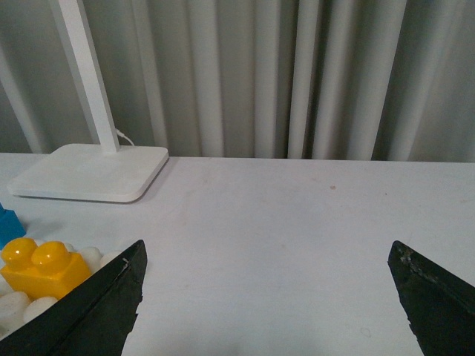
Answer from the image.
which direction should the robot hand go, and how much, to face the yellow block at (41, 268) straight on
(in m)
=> left 0.167 meters, down 0.109 meters
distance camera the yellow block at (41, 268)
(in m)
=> 0.236 meters
